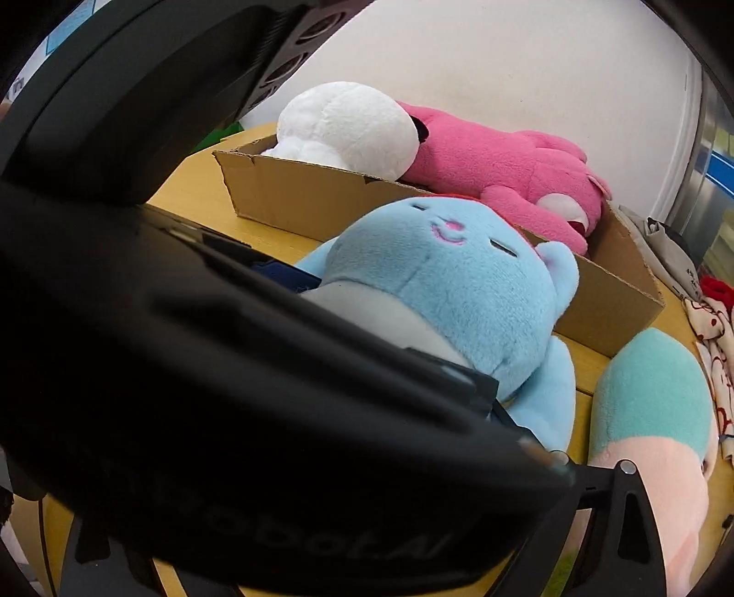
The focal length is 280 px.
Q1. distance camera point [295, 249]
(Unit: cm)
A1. about 24.8 centimeters

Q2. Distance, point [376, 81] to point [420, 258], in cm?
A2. about 93.0 centimeters

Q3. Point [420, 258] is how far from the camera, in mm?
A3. about 90 millimeters

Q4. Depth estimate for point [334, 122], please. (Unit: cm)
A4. about 21.3 centimeters

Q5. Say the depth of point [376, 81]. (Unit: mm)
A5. about 665 millimeters

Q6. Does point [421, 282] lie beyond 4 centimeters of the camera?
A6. yes

